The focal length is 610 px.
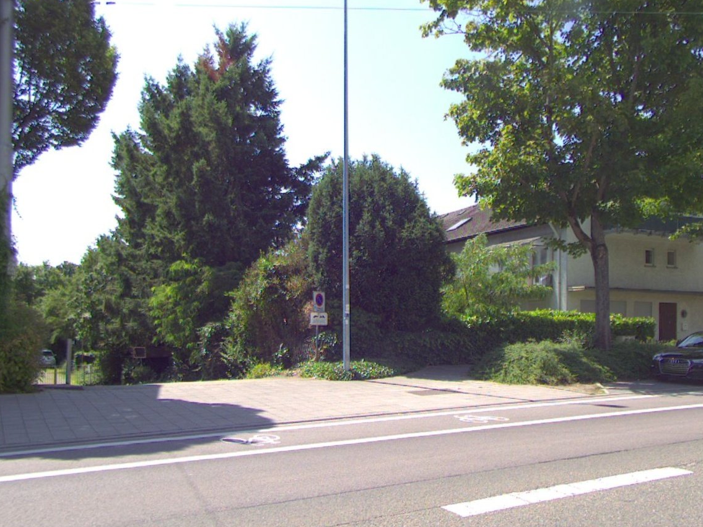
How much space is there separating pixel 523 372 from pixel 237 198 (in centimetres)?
1893

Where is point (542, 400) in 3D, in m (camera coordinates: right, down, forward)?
(3.77, 2.60, 11.96)

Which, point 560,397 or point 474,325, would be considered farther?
point 474,325

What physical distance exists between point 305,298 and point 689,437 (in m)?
12.4

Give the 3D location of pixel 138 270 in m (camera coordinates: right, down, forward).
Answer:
(-10.59, 0.37, 30.09)

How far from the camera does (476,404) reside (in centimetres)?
1129

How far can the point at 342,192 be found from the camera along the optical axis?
16164mm

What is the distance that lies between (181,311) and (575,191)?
18.0 metres

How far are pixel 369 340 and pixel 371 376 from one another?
3148 mm

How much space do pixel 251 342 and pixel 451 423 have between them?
16.5 meters

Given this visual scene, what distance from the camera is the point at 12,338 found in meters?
11.6

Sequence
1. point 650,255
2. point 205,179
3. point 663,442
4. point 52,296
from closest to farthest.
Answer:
point 663,442 < point 205,179 < point 650,255 < point 52,296

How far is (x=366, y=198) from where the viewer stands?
18.9 metres

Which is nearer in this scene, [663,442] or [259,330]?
[663,442]

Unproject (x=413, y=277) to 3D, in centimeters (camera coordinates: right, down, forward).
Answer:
(193, 42, 1920)

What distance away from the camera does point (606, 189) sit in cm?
1927

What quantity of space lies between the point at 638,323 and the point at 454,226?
15942mm

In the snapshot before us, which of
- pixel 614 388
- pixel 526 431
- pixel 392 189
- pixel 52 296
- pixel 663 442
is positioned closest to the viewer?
pixel 663 442

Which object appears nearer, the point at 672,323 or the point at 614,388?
the point at 614,388

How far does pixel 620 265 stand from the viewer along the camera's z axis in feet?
105

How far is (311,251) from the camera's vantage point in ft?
62.0

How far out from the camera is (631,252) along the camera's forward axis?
32387 millimetres

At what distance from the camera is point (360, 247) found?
17.9 metres
